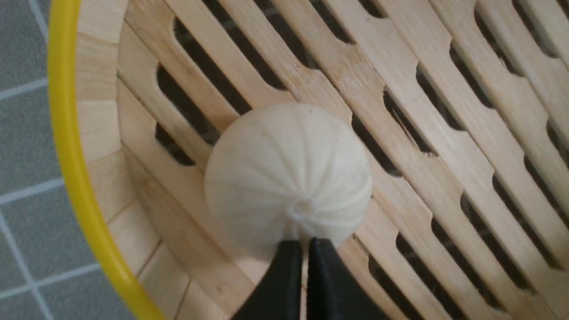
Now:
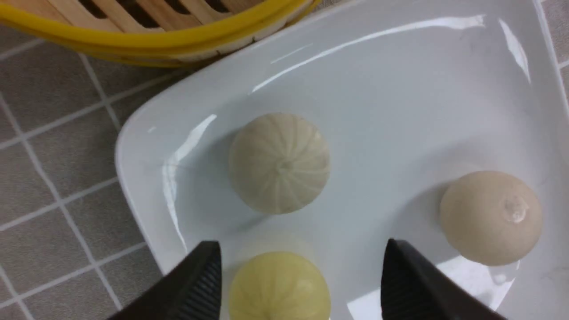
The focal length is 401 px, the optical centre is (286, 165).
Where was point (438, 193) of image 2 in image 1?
out of view
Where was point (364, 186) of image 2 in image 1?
out of view
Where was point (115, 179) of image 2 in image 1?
out of view
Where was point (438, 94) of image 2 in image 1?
out of view
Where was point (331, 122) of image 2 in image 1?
out of view
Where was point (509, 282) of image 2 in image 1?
out of view
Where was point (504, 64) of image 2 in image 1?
out of view
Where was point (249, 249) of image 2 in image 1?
out of view
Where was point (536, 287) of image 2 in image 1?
out of view
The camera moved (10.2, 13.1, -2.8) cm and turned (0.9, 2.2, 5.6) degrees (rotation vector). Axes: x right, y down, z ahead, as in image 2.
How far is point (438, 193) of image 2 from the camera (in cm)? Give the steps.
In image 1: out of view, so can't triangulate
Estimated depth ≈ 23.9 cm
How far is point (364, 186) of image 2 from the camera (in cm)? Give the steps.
In image 1: out of view, so can't triangulate
Estimated depth ≈ 23.2 cm
